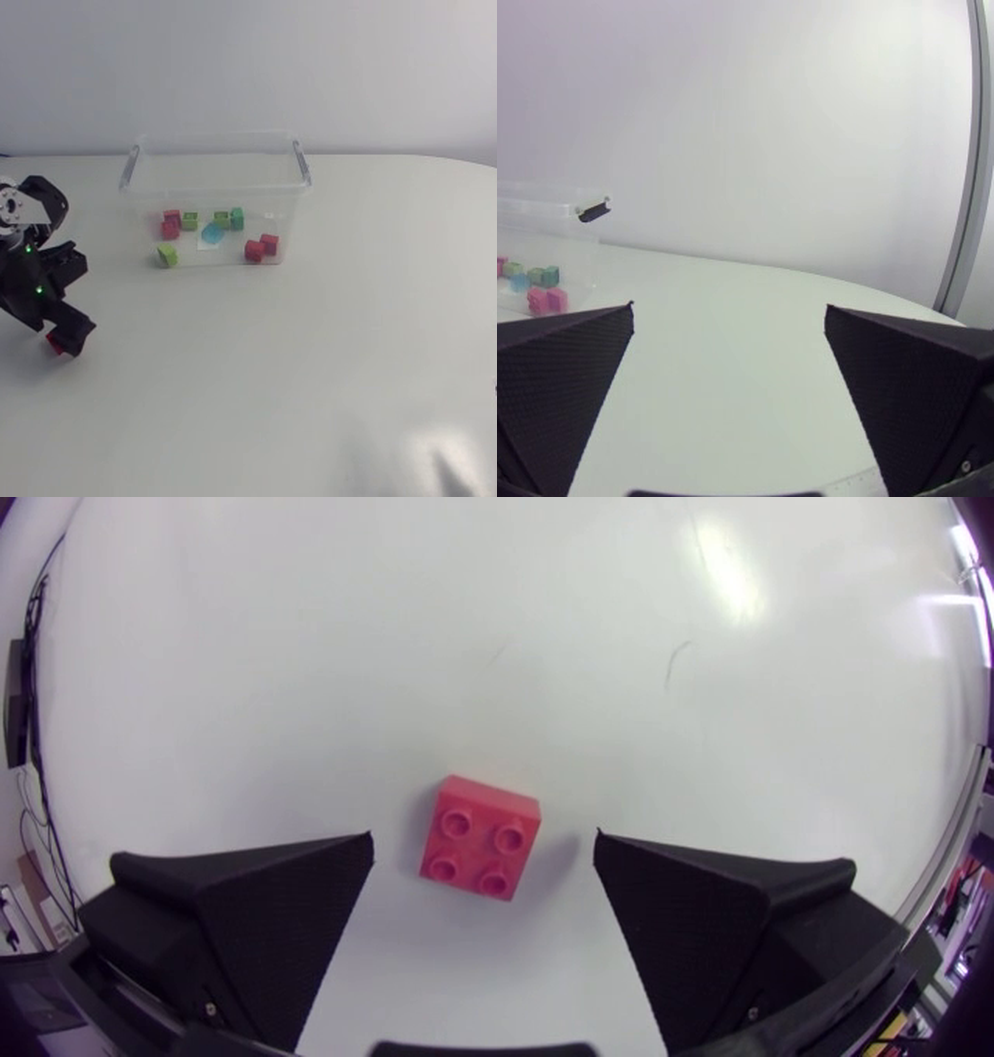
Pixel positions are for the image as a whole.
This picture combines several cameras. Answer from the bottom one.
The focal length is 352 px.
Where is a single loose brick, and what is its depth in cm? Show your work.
Position in the image: (477, 837)
Opposite edges: (431, 824), (528, 853)
Span in the image = sqrt((528 - 431)^2 + (853 - 824)^2) = 101 px
True span: about 3.1 cm
Depth = focal length * true span / span in the image = 352 * 3.1 / 101 = 10.8 cm
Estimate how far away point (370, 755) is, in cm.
12.3
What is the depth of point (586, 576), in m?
0.11
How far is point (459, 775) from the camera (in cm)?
12.2
